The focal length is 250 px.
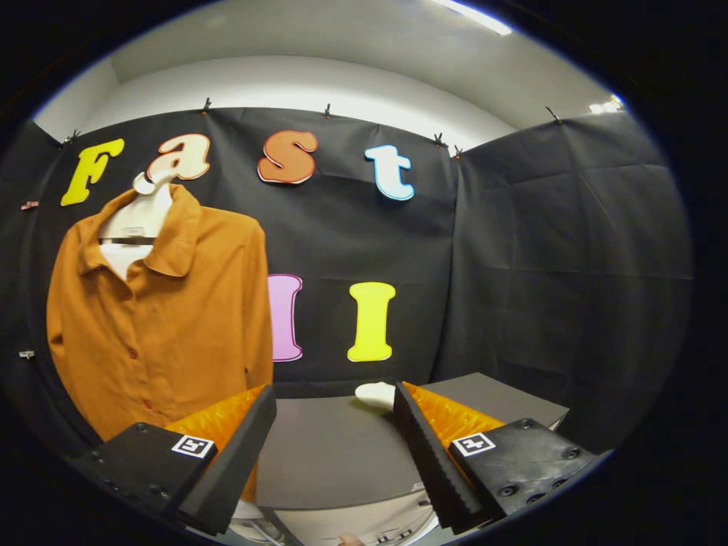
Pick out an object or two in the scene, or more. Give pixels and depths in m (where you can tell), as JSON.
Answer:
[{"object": "orange button-up shirt", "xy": [161, 318], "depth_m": 0.250}, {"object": "white hanger", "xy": [138, 216]}, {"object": "grey tabletop", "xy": [324, 447], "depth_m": 0.274}]

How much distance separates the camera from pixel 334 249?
0.822 meters

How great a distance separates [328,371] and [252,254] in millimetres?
626

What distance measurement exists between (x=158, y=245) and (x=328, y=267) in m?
0.587

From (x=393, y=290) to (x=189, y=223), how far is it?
0.737 metres

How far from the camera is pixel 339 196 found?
0.833 meters

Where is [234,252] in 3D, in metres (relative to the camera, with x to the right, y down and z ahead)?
(-0.181, -0.034, 0.315)

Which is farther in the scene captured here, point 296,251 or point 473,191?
point 473,191

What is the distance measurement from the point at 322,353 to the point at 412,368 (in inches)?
16.36

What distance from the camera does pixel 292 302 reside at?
74.2 cm

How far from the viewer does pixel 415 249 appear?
0.968 metres

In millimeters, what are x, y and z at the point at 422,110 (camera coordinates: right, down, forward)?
(377, -1091, 1120)

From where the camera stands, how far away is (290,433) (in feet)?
0.982

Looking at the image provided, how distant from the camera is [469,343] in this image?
3.159 feet

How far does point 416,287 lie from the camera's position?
3.154 ft

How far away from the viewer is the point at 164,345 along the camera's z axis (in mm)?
243

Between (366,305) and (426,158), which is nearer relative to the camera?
(366,305)

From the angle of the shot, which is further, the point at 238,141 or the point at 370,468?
the point at 238,141
